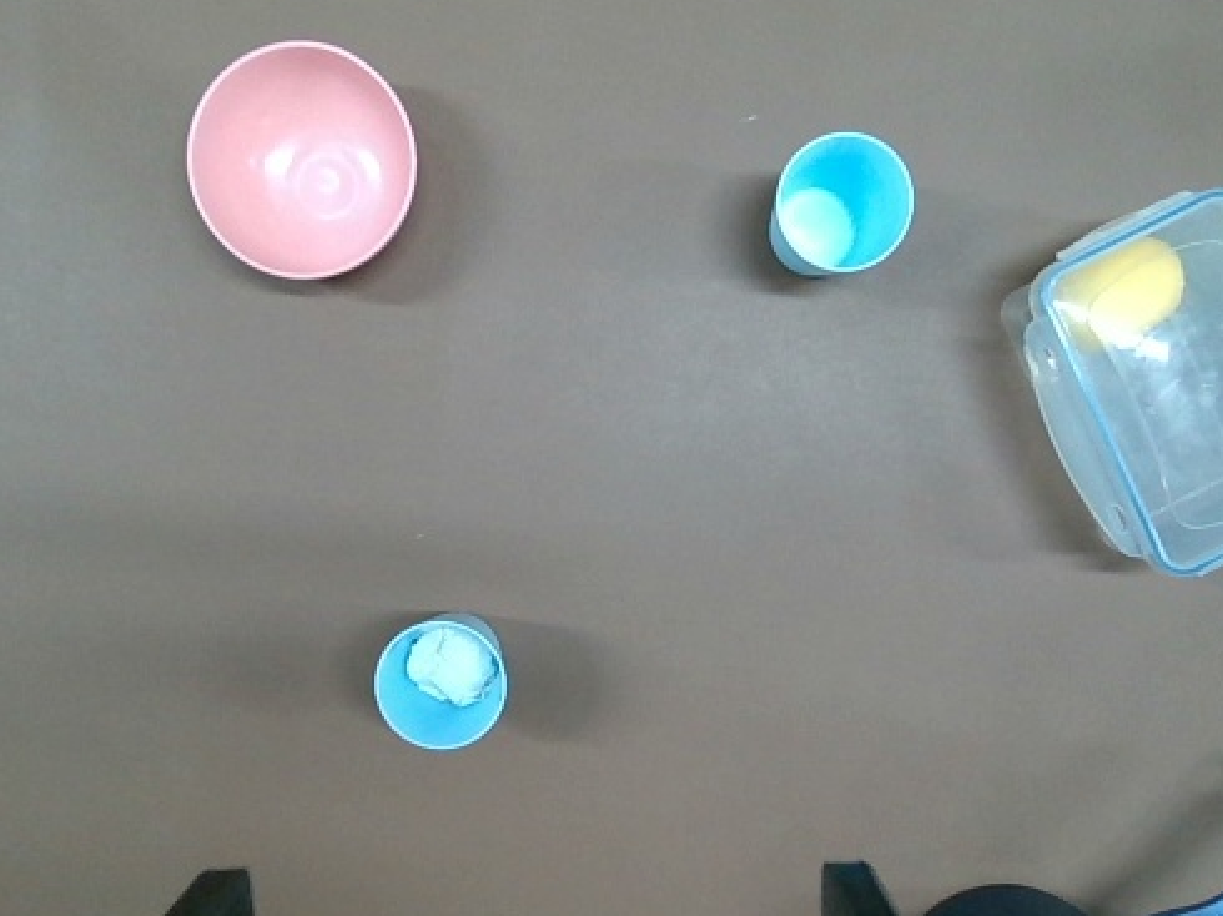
is the pink bowl over 4 inches wide Yes.
Hey, how wide's the cup near <844, 190>? Approx. 3.3 inches.
Could you estimate how far the pink bowl is from the camera? Approx. 23.2 inches.
